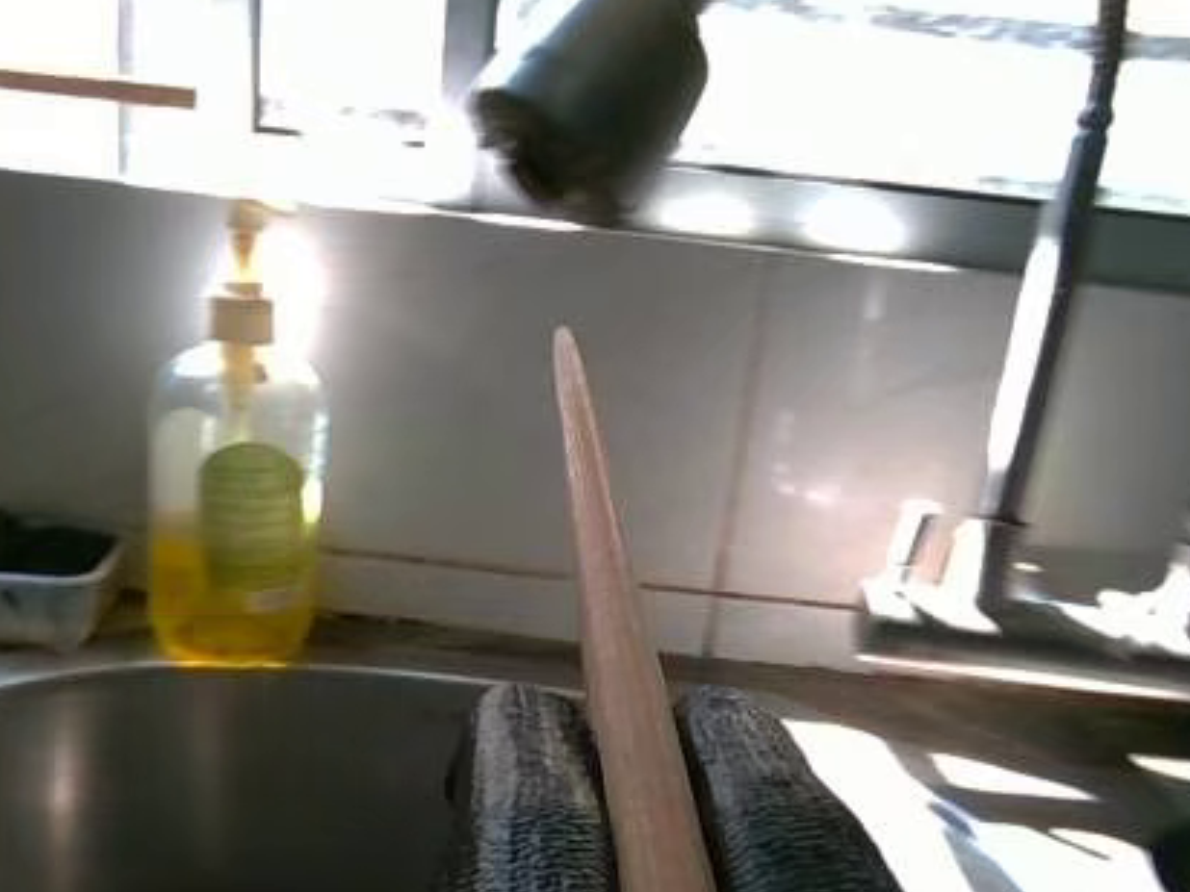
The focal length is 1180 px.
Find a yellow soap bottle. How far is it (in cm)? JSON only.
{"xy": [238, 405], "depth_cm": 47.0}
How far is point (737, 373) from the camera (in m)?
0.515
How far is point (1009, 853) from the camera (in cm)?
41.1
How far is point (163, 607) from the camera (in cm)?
50.0
